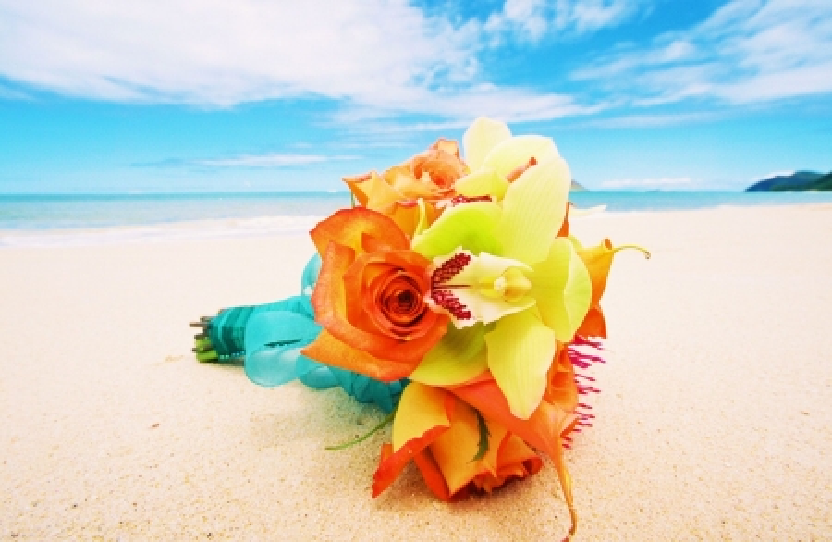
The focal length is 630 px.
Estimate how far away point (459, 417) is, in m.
0.28
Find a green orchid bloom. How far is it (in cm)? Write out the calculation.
Pixel: (503, 269)
Opposite edges: (503, 124), (511, 409)
Apparent size = sqrt((511 - 503)^2 + (409 - 124)^2) = 285 px
True size: about 11.9 cm
Depth = focal length * true size / apparent size = 630 * 11.9 / 285 = 26.3 cm
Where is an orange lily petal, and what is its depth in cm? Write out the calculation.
Pixel: (526, 430)
Opposite edges: (474, 383), (575, 515)
Apparent size = sqrt((575 - 474)^2 + (515 - 383)^2) = 166 px
True size: about 6.7 cm
Depth = focal length * true size / apparent size = 630 * 6.7 / 166 = 25.4 cm
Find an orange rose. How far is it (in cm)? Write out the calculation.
Pixel: (372, 296)
Opposite edges: (352, 209), (391, 380)
Apparent size = sqrt((391 - 352)^2 + (380 - 209)^2) = 175 px
True size: about 7.1 cm
Depth = focal length * true size / apparent size = 630 * 7.1 / 175 = 25.6 cm
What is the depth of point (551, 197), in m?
0.26
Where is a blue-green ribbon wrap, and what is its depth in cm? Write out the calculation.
Pixel: (285, 346)
Opposite edges: (220, 313), (398, 398)
Apparent size = sqrt((398 - 220)^2 + (398 - 313)^2) = 197 px
True size: about 11.1 cm
Depth = focal length * true size / apparent size = 630 * 11.1 / 197 = 35.5 cm
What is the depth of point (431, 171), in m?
0.32
